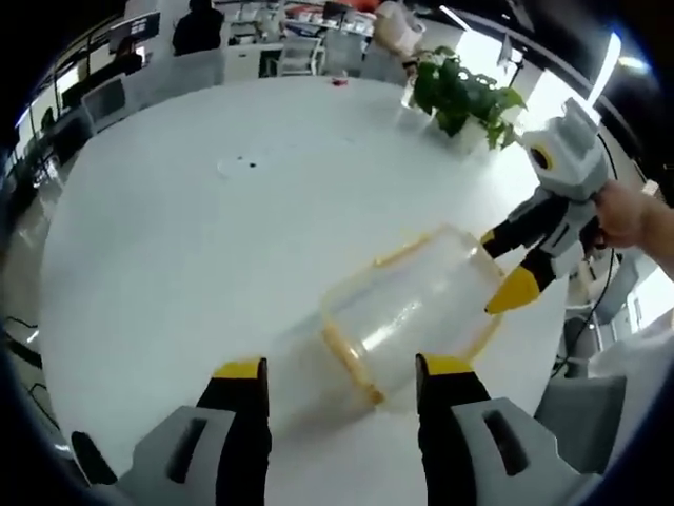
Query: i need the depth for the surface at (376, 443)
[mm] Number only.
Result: 152
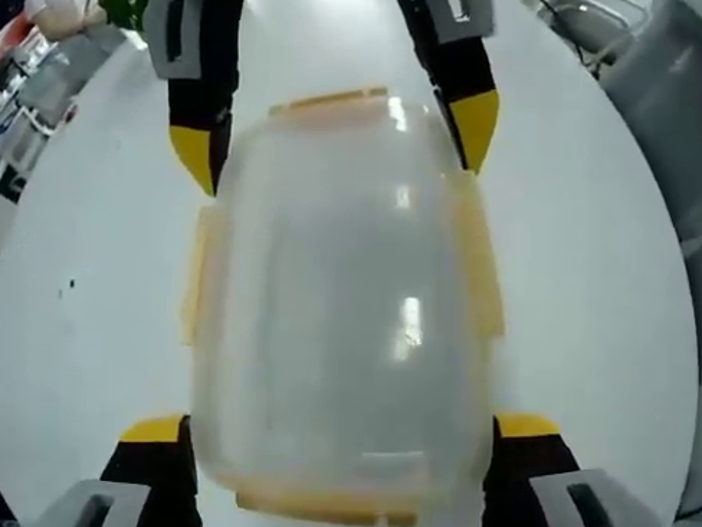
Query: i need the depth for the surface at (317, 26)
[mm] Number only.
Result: 309
